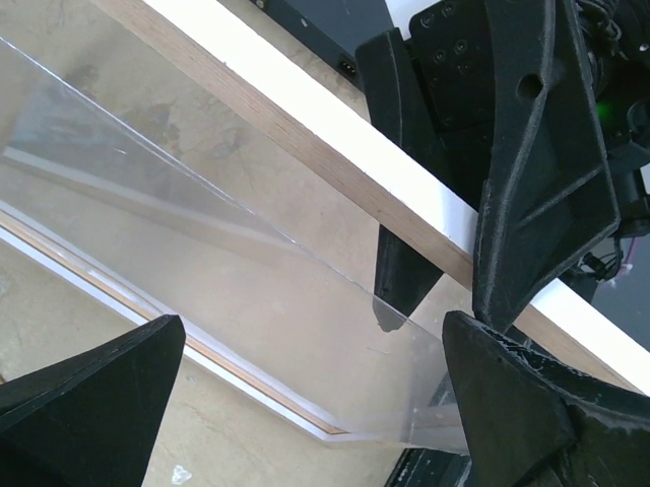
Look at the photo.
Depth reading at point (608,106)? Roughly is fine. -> ~0.25 m.
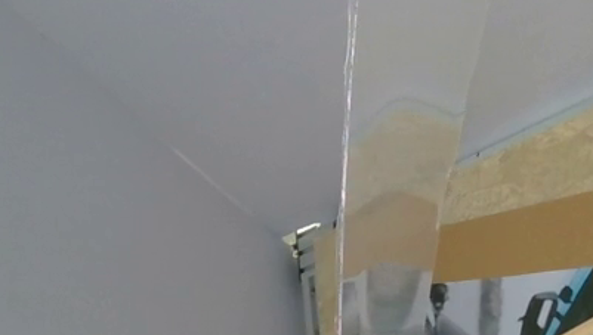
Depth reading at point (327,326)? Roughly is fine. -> ~0.78 m.
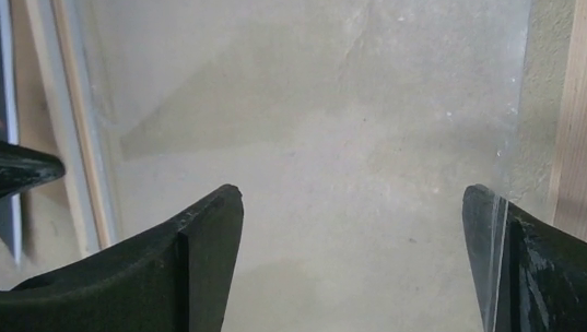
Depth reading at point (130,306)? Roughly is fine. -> ~0.08 m.
